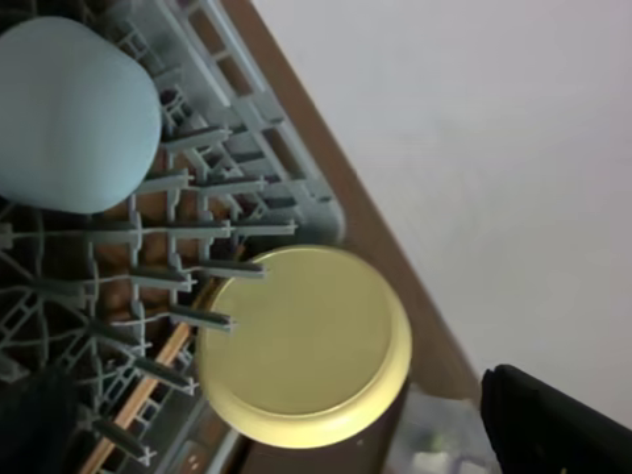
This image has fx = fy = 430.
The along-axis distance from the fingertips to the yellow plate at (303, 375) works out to 17.5 centimeters.
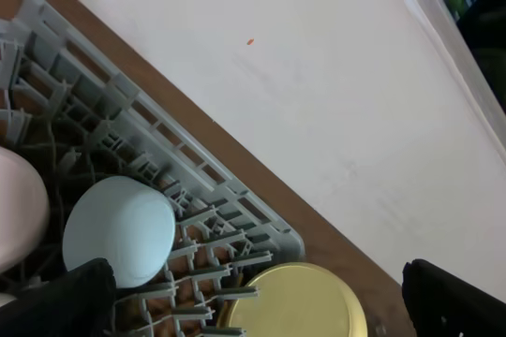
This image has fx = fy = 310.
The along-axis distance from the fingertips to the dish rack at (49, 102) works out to 27.6 centimeters.
